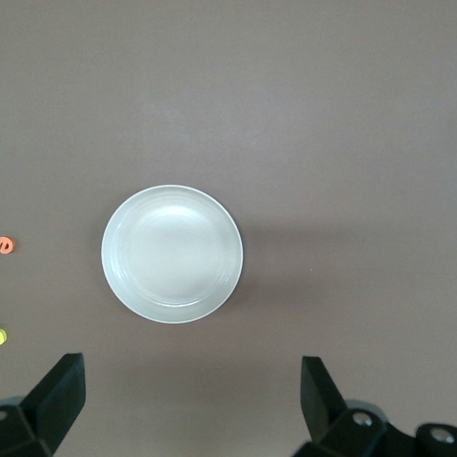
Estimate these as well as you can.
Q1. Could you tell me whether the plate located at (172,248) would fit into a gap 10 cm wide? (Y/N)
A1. N

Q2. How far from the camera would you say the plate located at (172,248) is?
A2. 53.4 cm

